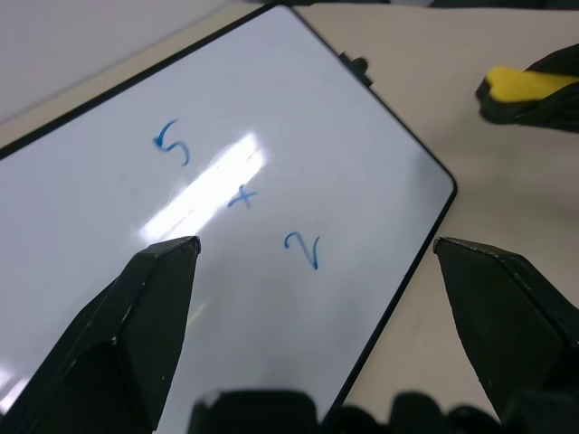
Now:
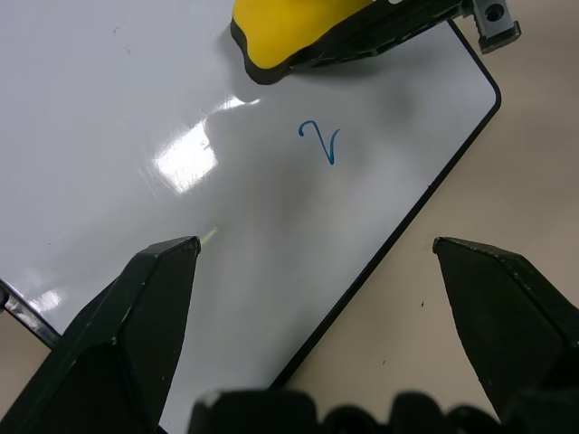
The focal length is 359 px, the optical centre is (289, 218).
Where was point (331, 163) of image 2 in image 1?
[315, 268]
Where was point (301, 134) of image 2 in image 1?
[286, 246]
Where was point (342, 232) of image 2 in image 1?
[331, 332]
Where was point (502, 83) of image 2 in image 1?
[457, 170]
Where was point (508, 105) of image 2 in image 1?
[465, 190]
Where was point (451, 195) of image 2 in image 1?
[426, 281]
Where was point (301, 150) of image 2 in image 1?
[288, 261]
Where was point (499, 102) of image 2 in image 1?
[456, 188]
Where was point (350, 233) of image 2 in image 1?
[339, 331]
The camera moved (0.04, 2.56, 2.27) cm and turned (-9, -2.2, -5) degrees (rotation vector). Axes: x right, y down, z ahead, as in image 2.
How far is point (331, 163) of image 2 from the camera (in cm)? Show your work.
In image 1: (315, 268)
Lens distortion: small
Without the rotation = (315, 268) rotated by (9, 2.2, 5) degrees = (327, 214)
Disparity in y = 214 − 163 = 51 px
Pixels from centre = 214 − 218 = -4 px
Depth = (focal length × move down − pixels from centre × move ahead) ÷ disparity = (359 × 2.56 − (-4) × 2.27) ÷ 51 = (919.04 − (-9.08)) ÷ 51 = 928.12 ÷ 51 = 18.2 cm
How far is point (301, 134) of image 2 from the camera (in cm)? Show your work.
In image 1: (286, 246)
Lens distortion: small
Without the rotation = (286, 246) rotated by (9, 2.2, 5) degrees = (300, 190)
Disparity in y = 190 − 134 = 56 px
Pixels from centre = 190 − 218 = -28 px
Depth = (focal length × move down − pixels from centre × move ahead) ÷ disparity = (359 × 2.56 − (-28) × 2.27) ÷ 56 = (919.04 − (-63.56)) ÷ 56 = 982.6 ÷ 56 = 17.5 cm
